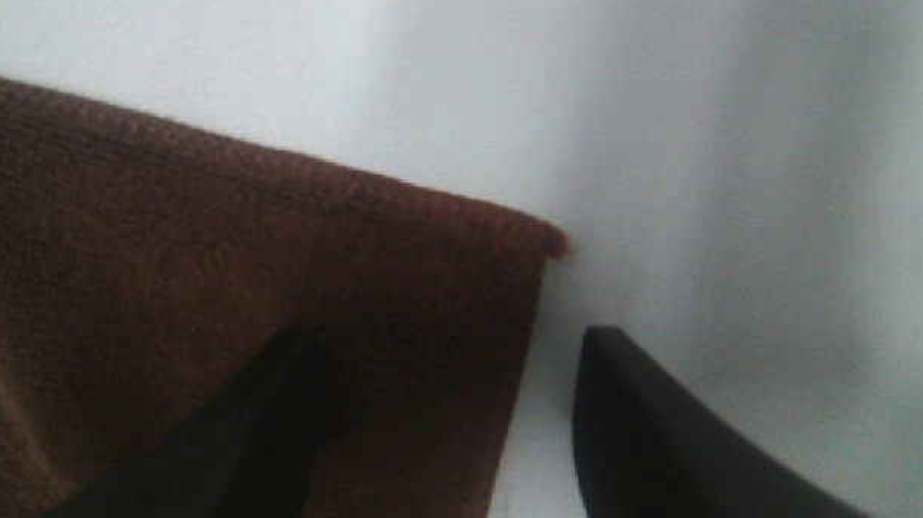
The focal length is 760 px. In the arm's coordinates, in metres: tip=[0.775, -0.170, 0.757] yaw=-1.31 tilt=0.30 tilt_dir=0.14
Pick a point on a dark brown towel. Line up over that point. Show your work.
Dark brown towel: at (140, 248)
Going straight down, the gripper lands at: (448, 385)
Offset right in the picture: about -0.046 m
Offset up in the picture: about 0.023 m
Picture right, in the arm's axes = (cos(yaw), sin(yaw)) = (cos(-1.31), sin(-1.31)) = (0.258, -0.966)
Picture up, in the arm's axes = (-sin(yaw), cos(yaw)) = (0.966, 0.258)
Move = offset right * picture right + offset up * picture up = -0.046 * (0.258, -0.966) + 0.023 * (0.966, 0.258) = (0.010, 0.050) m
New position = tip + move = (0.775, -0.170) + (0.010, 0.050) = (0.785, -0.120) m
Length of the move = sqrt(0.010^2 + 0.050^2) = 0.051 m
Lined up to begin with (within 0.02 m)? 0.051 >= 0.02, so no
